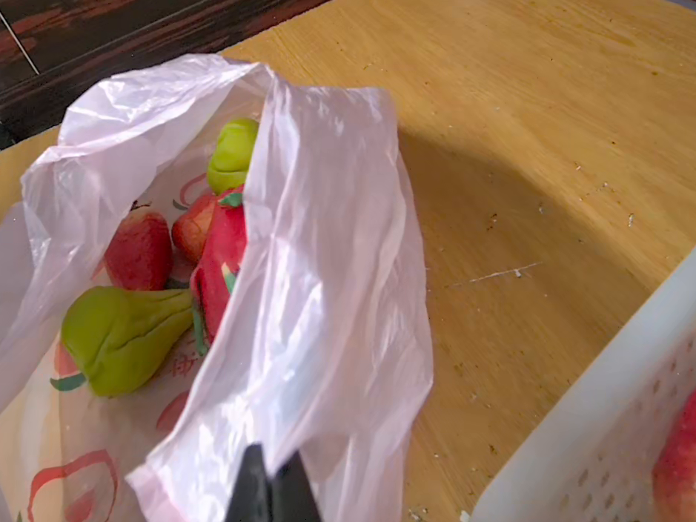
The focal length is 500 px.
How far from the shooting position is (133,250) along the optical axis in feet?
1.188

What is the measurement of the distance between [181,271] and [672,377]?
0.305m

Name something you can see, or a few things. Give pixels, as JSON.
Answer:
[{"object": "plastic bag", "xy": [333, 285]}]

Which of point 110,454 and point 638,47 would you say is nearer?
point 110,454

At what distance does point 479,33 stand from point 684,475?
42.6cm

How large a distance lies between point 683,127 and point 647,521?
11.19 inches

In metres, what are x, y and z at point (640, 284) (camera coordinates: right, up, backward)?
(0.166, -0.009, -0.329)

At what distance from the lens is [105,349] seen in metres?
0.302

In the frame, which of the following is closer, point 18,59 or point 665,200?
point 665,200

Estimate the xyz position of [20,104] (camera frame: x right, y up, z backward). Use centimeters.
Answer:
(-45.7, 20.1, -60.9)

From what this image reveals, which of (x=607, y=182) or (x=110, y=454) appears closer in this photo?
(x=110, y=454)

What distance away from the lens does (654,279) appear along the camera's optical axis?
1.080 feet

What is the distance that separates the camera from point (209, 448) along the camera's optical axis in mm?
102

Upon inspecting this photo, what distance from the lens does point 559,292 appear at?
333mm

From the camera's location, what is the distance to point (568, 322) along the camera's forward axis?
1.052 ft

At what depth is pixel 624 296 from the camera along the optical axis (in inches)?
12.82

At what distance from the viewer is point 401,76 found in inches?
19.57

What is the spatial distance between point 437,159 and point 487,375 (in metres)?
0.174
